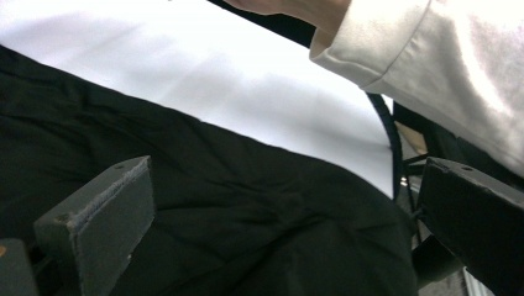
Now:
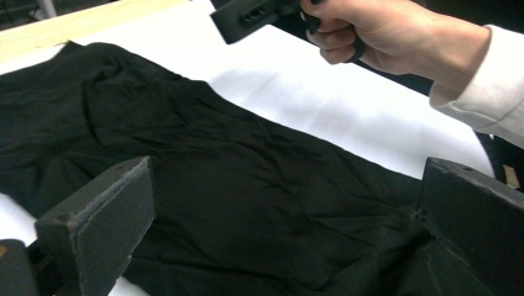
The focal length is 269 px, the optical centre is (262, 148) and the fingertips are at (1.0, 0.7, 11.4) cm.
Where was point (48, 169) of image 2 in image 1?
out of view
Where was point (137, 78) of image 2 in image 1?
out of view
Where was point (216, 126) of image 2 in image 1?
out of view
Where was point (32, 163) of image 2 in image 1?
out of view
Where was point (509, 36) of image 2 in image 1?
out of view
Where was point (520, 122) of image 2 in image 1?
[405, 75]
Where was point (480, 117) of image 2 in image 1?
[362, 70]
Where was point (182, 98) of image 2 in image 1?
out of view
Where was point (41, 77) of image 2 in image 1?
out of view
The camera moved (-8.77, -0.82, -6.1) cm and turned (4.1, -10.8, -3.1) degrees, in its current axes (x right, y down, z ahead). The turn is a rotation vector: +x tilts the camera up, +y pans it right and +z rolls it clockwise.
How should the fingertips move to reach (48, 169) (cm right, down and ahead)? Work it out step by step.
Same point in image 1: out of view, so can't triangulate
Estimated depth ≈ 19.0 cm
Right of the camera ≈ -15.3 cm
Down from the camera ≈ 1.5 cm
Offset = (right, down, depth) - fingertips = (-15.3, 1.5, 19.0) - (1.0, 0.7, 11.4) = (-16.3, 0.8, 7.6) cm
Between the fingers? no
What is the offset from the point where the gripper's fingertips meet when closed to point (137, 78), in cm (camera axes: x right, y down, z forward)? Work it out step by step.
Same point in image 1: out of view, so can't triangulate
Estimated depth ≈ 26.5 cm
Right of the camera = (x - centre x) × depth / focal length = (137 - 262) × 26.5 / 269 = -12.3 cm
Down from the camera = (y - centre y) × depth / focal length = (78 - 148) × 26.5 / 269 = -6.9 cm
Offset = (right, down, depth) - fingertips = (-12.3, -6.9, 26.5) - (1.0, 0.7, 11.4) = (-13.3, -7.6, 15.1) cm
Between the fingers? no
